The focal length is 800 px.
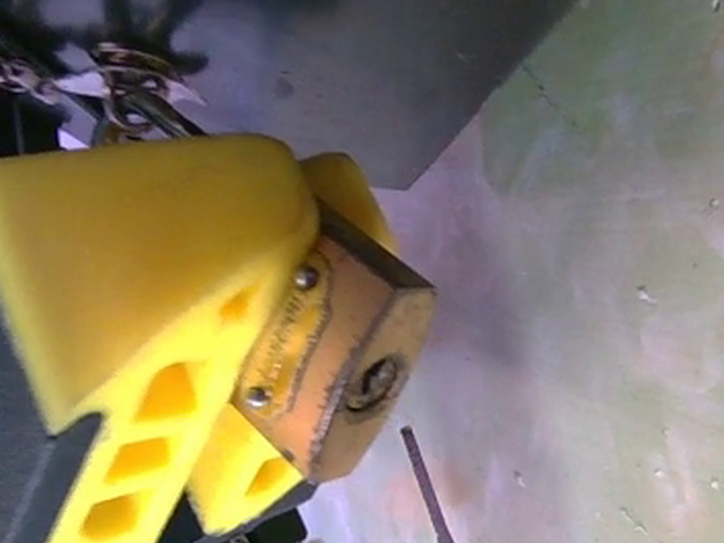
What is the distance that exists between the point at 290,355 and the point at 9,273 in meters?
0.03

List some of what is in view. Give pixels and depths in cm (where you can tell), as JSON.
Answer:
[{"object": "small brass padlock", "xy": [331, 361], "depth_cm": 9.8}, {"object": "thin dark key", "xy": [439, 521]}]

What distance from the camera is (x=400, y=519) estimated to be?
30.4 cm

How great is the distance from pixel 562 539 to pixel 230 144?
133mm

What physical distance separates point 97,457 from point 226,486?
0.03 metres

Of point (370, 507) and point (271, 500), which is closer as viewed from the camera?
point (271, 500)

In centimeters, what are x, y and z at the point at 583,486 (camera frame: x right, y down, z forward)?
(5.1, 5.0, 17.7)

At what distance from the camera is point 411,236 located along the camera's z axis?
29.4cm

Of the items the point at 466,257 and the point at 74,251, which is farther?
the point at 466,257

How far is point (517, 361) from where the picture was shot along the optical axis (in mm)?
211

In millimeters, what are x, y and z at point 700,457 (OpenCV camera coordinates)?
(62, 34, 138)

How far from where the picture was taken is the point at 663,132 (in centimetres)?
15.3

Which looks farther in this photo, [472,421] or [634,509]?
[472,421]

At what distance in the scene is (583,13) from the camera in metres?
0.18

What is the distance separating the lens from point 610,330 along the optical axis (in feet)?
0.55

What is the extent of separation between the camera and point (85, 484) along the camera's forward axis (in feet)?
0.33

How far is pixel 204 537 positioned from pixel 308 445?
4.6 cm

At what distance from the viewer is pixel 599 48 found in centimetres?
17.5
